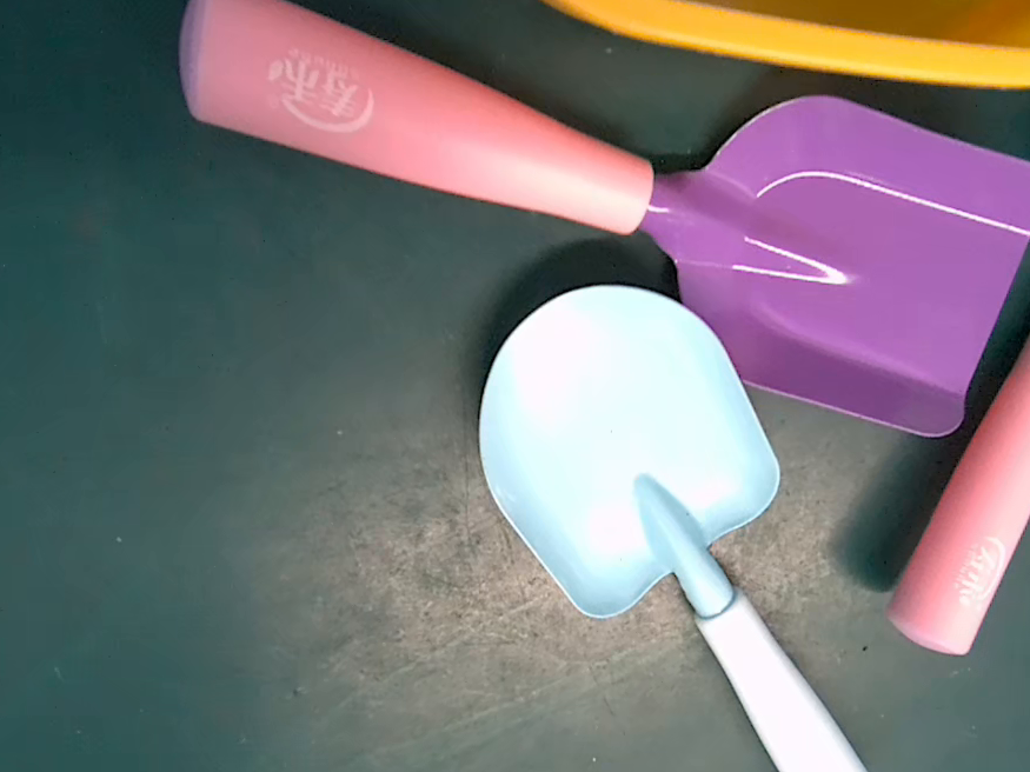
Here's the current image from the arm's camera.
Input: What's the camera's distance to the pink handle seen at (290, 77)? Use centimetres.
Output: 15.9
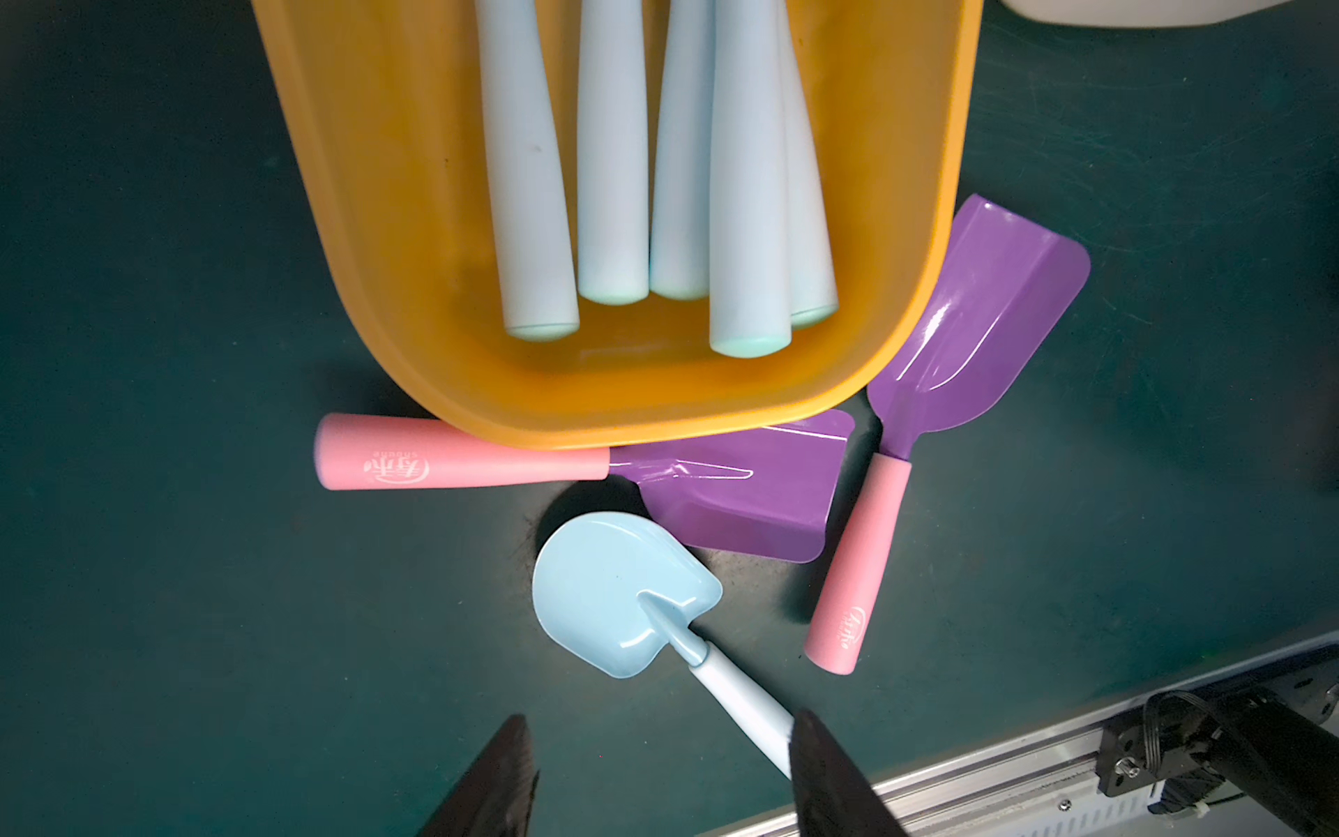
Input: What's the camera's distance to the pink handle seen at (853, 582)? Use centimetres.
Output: 23.1
